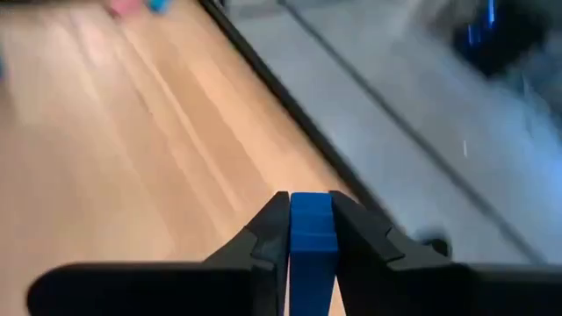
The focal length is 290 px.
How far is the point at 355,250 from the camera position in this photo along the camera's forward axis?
77 millimetres

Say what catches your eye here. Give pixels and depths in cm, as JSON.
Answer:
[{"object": "small blue block", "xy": [313, 223], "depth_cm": 9.1}]

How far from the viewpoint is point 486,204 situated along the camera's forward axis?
1.669 metres

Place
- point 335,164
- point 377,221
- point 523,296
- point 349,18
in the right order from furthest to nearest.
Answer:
point 349,18, point 335,164, point 377,221, point 523,296

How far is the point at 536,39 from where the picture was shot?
2028 millimetres

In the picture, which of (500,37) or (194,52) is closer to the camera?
(194,52)

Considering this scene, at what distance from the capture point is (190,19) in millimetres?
544

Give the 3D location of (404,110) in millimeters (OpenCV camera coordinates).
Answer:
(849, -309, 1927)

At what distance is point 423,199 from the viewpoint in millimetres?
1574

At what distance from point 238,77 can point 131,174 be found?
23.8 cm

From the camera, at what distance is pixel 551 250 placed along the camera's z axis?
5.247 ft

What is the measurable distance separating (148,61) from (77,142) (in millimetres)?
178

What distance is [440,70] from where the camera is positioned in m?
2.276

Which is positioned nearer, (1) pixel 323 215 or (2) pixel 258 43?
(1) pixel 323 215

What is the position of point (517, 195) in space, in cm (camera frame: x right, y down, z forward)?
(149.4, 25.0, 176.4)

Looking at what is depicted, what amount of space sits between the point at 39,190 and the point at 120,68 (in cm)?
21.6

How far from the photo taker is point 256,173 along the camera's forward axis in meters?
0.407

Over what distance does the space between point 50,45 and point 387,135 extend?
167.4cm
